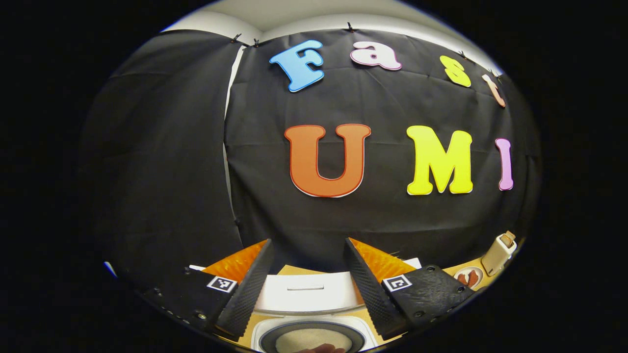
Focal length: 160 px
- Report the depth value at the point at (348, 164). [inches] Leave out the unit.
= 20.5
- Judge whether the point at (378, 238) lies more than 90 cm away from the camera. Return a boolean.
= False
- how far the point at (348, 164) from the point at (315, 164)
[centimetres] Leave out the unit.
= 11.4
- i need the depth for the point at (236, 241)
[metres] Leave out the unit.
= 0.600
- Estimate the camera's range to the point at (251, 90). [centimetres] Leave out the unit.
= 55.3
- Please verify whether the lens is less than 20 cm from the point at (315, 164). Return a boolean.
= False
